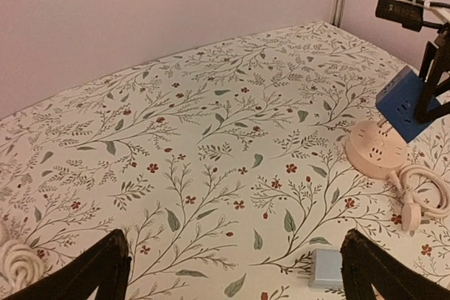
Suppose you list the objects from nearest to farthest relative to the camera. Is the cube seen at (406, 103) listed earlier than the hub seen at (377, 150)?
yes

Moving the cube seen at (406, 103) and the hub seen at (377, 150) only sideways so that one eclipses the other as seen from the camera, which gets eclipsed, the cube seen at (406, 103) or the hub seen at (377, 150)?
the hub

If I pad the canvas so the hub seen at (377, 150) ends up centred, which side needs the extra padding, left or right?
right

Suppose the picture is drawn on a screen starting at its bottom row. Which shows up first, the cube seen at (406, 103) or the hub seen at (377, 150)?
the hub

